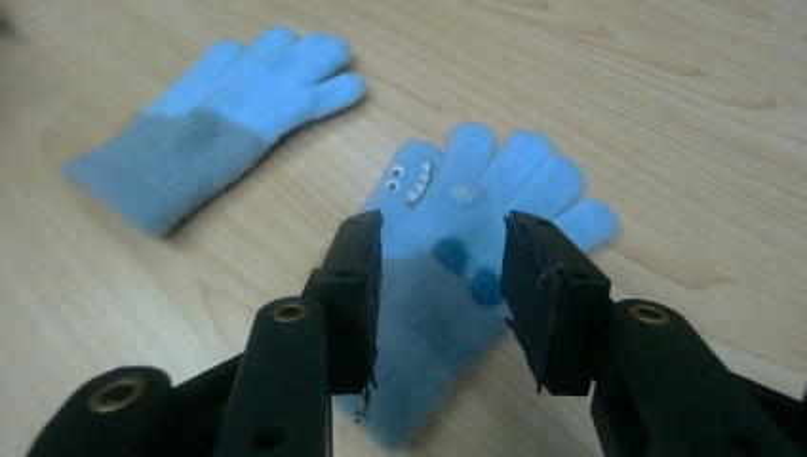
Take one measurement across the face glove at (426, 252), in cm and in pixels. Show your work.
True span ≈ 7.5 cm
Endpoints: (371, 197), (503, 329)
Apparent span = √((503 - 371)² + (329 - 197)²) = 187 px
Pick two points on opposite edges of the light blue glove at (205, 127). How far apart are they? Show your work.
True span ≈ 13.2 cm
Endpoints: (102, 200), (336, 37)
Apparent span = √((336 - 102)² + (200 - 37)²) = 285 px
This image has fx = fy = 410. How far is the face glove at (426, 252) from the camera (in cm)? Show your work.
Depth = focal length · true span / apparent span = 410 · 7.5 / 187 = 16.4 cm
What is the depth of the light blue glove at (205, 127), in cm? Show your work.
Depth = focal length · true span / apparent span = 410 · 13.2 / 285 = 19.0 cm
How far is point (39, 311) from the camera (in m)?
0.161
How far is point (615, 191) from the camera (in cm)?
17.2
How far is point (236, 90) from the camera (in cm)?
19.7
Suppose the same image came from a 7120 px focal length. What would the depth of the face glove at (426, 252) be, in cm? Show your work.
Depth = focal length · true span / apparent span = 7120 · 7.5 / 187 = 285.6 cm
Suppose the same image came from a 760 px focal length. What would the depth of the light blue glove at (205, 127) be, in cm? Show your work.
Depth = focal length · true span / apparent span = 760 · 13.2 / 285 = 35.2 cm
